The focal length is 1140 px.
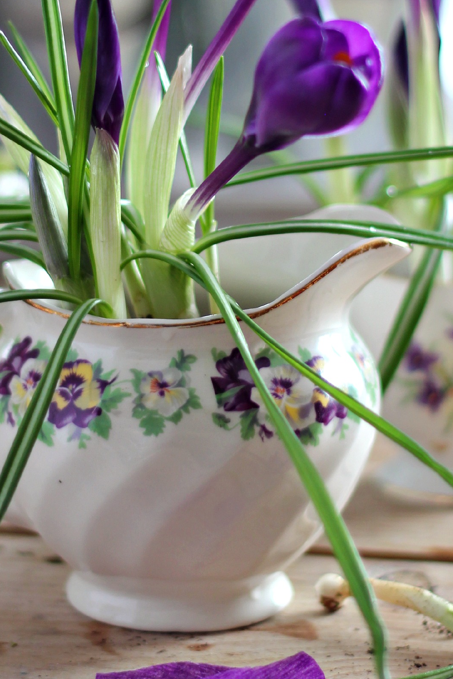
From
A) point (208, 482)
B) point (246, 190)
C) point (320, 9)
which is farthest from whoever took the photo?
point (246, 190)

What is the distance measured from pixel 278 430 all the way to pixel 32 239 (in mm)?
122

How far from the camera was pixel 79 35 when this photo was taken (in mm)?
343

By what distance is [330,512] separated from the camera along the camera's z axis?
276mm

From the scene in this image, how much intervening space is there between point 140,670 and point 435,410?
0.63 ft

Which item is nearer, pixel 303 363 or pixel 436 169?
pixel 303 363

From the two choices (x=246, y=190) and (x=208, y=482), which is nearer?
(x=208, y=482)

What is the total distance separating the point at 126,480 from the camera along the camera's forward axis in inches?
13.3

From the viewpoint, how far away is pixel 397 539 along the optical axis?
47 centimetres

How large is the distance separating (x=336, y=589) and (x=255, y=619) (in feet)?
0.10

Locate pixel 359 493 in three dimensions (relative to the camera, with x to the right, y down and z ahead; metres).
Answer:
(0.06, 0.07, 0.52)

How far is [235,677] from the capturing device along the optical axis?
340 mm

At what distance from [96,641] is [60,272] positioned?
0.39 feet

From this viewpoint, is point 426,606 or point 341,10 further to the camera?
point 341,10

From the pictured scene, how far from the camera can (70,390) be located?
13.6 inches

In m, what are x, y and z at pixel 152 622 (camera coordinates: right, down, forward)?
(-0.02, 0.09, 0.38)

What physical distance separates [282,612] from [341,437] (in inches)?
3.0

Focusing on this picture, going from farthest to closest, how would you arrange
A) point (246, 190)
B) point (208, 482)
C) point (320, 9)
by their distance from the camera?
point (246, 190)
point (320, 9)
point (208, 482)

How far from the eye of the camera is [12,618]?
0.40 m

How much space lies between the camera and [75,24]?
33cm

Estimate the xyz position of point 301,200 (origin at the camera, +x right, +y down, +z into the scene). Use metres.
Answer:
(0.06, -0.12, 0.97)

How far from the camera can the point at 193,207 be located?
34cm

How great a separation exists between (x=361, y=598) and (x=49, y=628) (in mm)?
164
